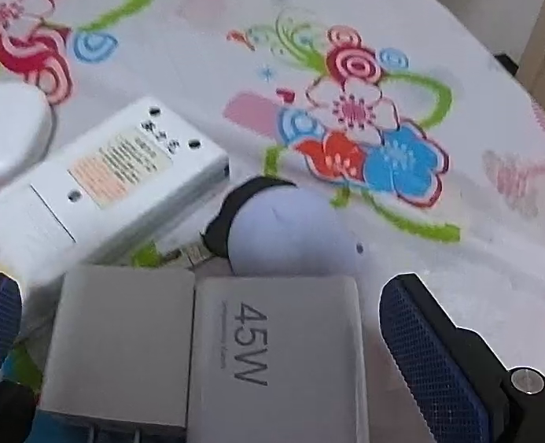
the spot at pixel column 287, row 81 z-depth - 21.5 centimeters
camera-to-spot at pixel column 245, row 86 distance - 21.1 centimeters
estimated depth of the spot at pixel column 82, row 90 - 20.4 centimeters
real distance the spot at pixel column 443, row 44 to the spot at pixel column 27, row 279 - 22.7 centimeters
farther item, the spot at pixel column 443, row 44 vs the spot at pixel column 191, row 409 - the spot at pixel column 443, row 44
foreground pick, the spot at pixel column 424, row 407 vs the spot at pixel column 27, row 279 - the spot at pixel column 424, row 407
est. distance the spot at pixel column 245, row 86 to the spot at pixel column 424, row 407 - 16.0 centimeters
